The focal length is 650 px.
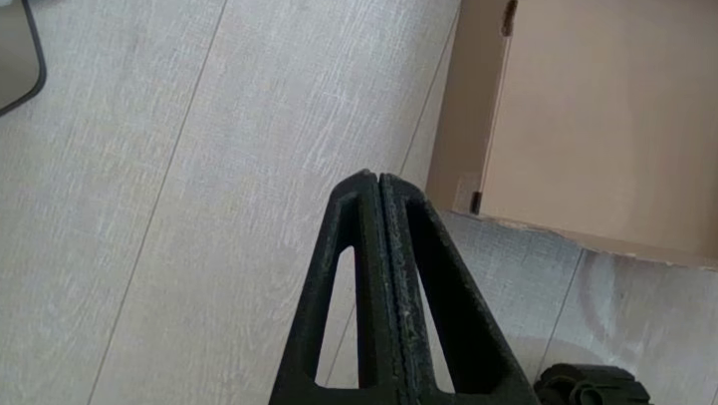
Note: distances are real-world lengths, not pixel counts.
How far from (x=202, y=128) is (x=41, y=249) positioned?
7.39 inches

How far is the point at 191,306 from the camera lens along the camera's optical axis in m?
0.619

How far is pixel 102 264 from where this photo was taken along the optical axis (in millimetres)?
598

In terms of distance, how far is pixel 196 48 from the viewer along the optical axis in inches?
23.83

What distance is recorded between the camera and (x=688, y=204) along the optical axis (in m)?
0.717

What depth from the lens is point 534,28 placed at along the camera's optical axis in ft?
2.189

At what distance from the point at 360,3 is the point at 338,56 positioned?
2.19 inches

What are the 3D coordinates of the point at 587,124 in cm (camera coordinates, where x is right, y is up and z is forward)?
(23.3, 8.0, 68.6)

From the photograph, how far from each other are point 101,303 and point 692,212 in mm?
621

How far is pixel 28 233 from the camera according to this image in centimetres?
58.1

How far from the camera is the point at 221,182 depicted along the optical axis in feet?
2.027

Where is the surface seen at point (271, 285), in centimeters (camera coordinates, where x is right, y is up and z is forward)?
(-8.7, -8.2, 63.4)

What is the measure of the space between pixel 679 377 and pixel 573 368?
0.567 ft

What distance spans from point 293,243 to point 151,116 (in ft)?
0.593

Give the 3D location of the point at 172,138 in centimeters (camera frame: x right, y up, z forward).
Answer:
(-17.6, 6.0, 60.5)

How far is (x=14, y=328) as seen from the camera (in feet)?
1.915

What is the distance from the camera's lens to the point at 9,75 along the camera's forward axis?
48.7cm

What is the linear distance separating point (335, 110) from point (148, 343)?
28.9 cm
